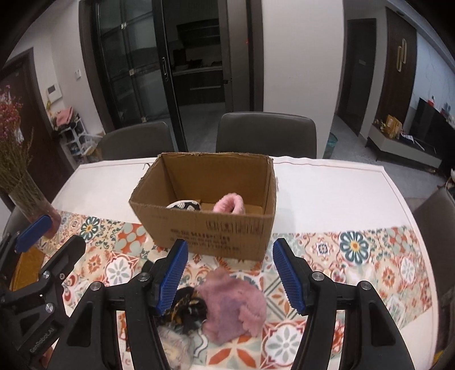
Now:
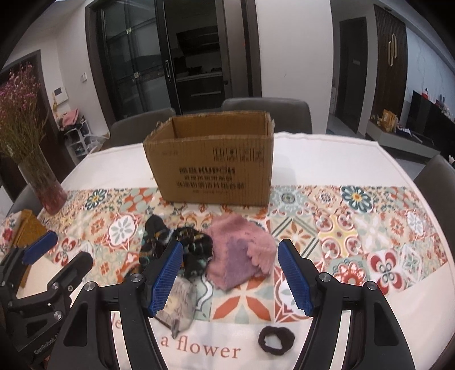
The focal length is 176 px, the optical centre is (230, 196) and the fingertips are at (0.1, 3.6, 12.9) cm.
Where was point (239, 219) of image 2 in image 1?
[233, 281]
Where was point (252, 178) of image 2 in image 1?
[248, 244]
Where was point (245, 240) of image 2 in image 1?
[238, 301]
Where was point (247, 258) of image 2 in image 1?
[239, 320]
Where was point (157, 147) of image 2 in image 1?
[145, 209]
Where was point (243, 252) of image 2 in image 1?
[235, 314]
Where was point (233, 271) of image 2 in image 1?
[226, 329]
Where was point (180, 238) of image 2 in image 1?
[177, 307]
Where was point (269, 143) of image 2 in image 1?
[269, 221]
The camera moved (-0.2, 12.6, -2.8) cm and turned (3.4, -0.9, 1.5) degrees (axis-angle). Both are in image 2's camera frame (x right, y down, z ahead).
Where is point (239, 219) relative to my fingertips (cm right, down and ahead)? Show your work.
In image 1: (233, 281)
Lens distortion: too large to triangulate
Depth by eye ≈ 30.6 cm
Right of the camera ≈ 1.7 cm
Down from the camera ≈ 4.1 cm
Offset = (right, down, depth) - fingertips = (1.7, 4.1, 30.6) - (0.1, 3.6, 12.9) = (1.6, 0.5, 17.7) cm
Between the fingers? no
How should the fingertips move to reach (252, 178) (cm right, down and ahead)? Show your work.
In image 1: (248, 244)
Lens distortion: small
Corrected for the turn = (248, 244) rotated by (-3.4, 0.9, -1.5) degrees = (253, 255)
Disparity in y = 255 - 178 = 77 px
Pixels from centre = 255 - 196 = 59 px
Depth = (focal length × move down - pixels from centre × move ahead) / disparity = (176 × 12.6 - 59 × (-2.8)) / 77 = (2217.6 - (-165.2)) / 77 = 2382.8 / 77 = 30.9 cm
Right of the camera = (x - centre x) × depth / focal length = (252 - 230) × 30.9 / 176 = 3.9 cm
Down from the camera = (y - centre y) × depth / focal length = (178 - 196) × 30.9 / 176 = -3.2 cm
Offset = (right, down, depth) - fingertips = (3.9, -3.2, 30.9) - (0.1, 3.6, 12.9) = (3.8, -6.8, 18.0) cm
Between the fingers? no
